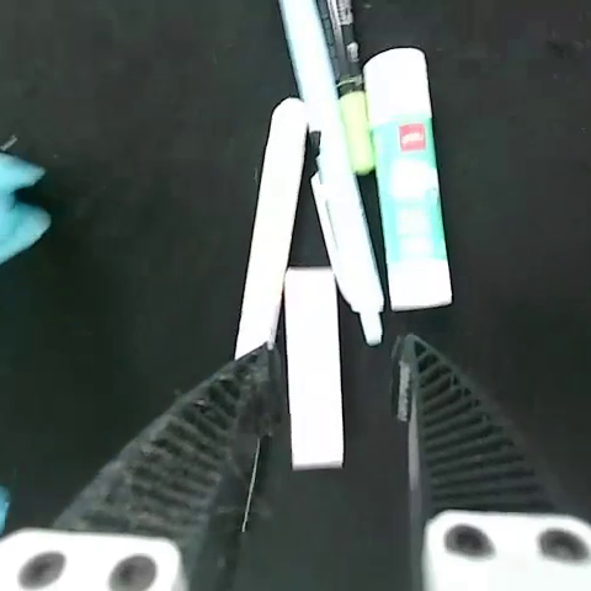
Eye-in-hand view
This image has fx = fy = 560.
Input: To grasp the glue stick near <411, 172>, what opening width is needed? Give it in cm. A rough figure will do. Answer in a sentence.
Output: The width across the glue stick near <411, 172> works out to 2 centimeters.
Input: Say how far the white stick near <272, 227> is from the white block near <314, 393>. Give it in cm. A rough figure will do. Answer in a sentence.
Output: The straight-line distance between the white stick near <272, 227> and the white block near <314, 393> is 6 centimeters.
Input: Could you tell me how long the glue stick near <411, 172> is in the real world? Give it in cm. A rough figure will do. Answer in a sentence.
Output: The longest side of the glue stick near <411, 172> is approximately 8 centimeters.
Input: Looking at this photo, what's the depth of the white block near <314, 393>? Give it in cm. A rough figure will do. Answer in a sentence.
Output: From the viewpoint of this photo, the white block near <314, 393> is 18 centimeters away.
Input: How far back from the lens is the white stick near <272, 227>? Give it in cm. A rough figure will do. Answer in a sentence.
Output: Looking through the camera, the white stick near <272, 227> is about 19 centimeters away.
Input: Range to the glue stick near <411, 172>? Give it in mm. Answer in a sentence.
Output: The glue stick near <411, 172> has a depth from the camera of 181 millimeters.
